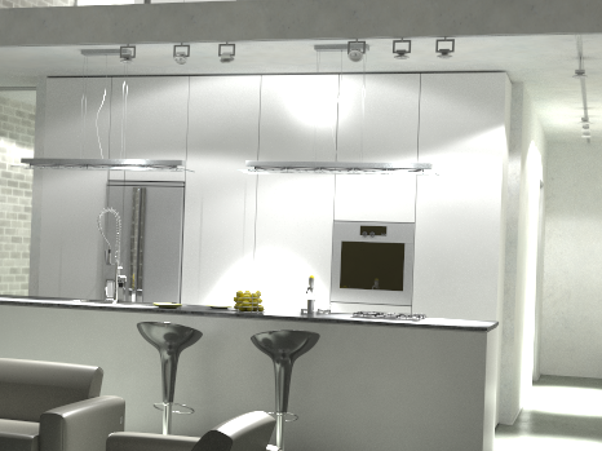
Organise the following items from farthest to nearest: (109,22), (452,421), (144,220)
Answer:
(144,220), (109,22), (452,421)

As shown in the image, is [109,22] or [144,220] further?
[144,220]

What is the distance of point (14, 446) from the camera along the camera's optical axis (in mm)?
5876

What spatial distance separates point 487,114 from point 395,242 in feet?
4.26

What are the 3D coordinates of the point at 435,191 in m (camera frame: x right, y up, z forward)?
(1.12, 0.28, 9.70)

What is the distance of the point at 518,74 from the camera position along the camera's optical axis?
979cm

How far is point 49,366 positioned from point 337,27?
3349 millimetres

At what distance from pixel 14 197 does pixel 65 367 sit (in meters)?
5.09

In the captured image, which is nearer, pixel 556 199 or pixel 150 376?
pixel 150 376

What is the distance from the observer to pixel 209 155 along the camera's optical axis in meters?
10.2

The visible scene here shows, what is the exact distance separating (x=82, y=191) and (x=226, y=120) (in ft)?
5.03

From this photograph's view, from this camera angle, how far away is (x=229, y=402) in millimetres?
8098

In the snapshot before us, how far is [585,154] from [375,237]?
6.06m

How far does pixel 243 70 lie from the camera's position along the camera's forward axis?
9999mm

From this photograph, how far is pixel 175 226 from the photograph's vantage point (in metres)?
10.2

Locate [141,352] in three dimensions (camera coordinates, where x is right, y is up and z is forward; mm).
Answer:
(-1163, -922, 8274)

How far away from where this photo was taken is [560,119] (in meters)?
12.7

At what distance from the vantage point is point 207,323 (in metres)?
8.16

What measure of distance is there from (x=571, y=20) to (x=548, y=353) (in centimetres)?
774

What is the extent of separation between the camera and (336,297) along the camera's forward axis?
987 centimetres

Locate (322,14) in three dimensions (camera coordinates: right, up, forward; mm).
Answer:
(151, 1539, 8446)

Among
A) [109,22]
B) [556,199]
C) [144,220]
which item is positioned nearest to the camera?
[109,22]

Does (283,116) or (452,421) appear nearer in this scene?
(452,421)
